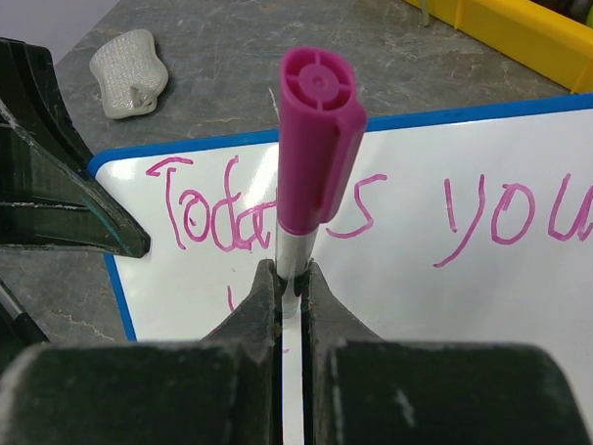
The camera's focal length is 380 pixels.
> Please determine whether the surface at column 509, row 153 is closer to the camera than the surface at column 146, row 354.
No
> Does the camera see the surface at column 153, row 206 at a greater distance than the surface at column 80, row 287?
No
> How much distance lies between the surface at column 80, row 287 and the surface at column 153, row 206, point to point?
About 22.9 centimeters, straight-line.
